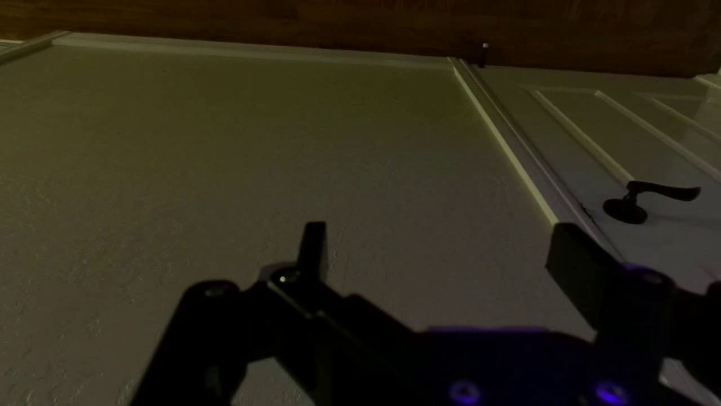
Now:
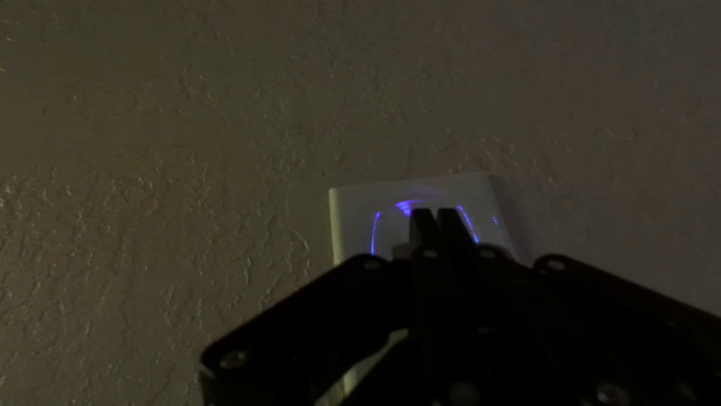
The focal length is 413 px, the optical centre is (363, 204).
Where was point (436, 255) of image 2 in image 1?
on the gripper
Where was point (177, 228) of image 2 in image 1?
out of view
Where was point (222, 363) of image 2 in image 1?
on the gripper
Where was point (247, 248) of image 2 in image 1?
out of view
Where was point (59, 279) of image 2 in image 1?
out of view
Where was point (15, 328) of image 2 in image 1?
out of view
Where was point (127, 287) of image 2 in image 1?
out of view
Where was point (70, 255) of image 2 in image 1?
out of view
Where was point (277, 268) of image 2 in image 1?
out of view
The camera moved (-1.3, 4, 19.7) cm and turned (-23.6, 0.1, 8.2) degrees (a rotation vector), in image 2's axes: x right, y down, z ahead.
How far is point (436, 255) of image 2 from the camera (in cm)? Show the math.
In image 1: it moves with the camera, so can't triangulate
Depth ≈ 12.7 cm
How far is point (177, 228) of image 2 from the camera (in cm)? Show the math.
In image 1: out of view, so can't triangulate
Depth ≈ 20.0 cm
